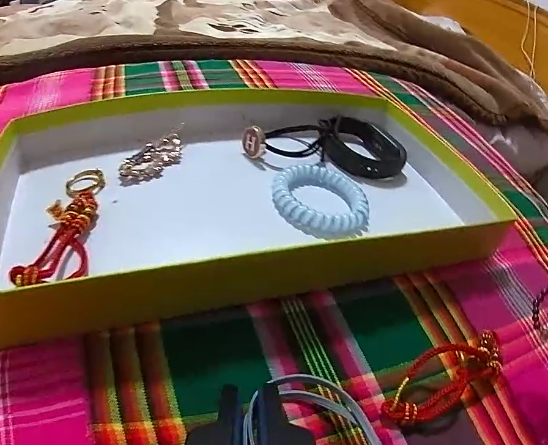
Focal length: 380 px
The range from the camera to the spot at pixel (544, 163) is 76.9 centimeters.
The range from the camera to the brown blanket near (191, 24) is 84.5 centimeters.
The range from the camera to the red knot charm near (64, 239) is 15.0 centimeters.
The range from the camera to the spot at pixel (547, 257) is 23.1 centimeters.
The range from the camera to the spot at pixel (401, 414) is 11.9 centimeters.
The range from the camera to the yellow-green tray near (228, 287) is 13.7 centimeters.
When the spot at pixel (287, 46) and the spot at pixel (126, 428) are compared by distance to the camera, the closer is the spot at pixel (126, 428).
